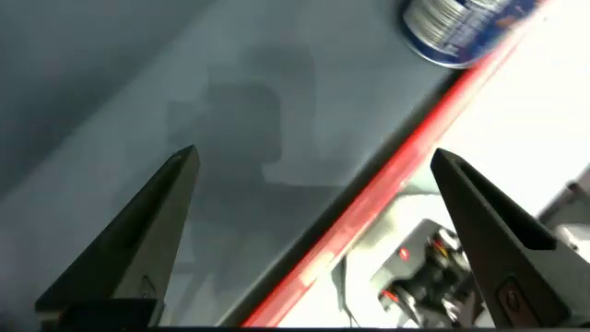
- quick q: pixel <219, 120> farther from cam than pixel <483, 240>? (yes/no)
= Yes.
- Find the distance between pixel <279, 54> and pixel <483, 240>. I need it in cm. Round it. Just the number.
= 15
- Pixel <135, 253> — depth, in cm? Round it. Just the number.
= 8
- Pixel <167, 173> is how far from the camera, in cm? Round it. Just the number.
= 11
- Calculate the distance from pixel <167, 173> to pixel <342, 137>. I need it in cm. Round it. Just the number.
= 11
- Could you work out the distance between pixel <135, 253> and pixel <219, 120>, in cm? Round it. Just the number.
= 12
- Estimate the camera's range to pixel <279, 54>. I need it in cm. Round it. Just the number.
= 19
